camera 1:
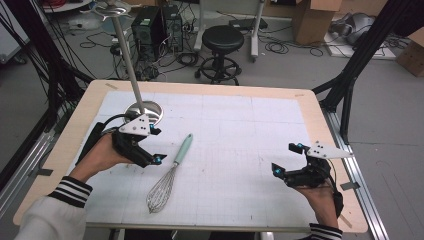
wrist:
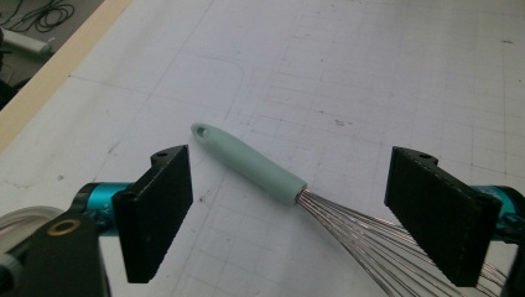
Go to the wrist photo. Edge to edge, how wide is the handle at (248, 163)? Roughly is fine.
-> 23 mm
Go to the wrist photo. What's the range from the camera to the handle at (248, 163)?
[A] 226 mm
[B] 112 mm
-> [A]
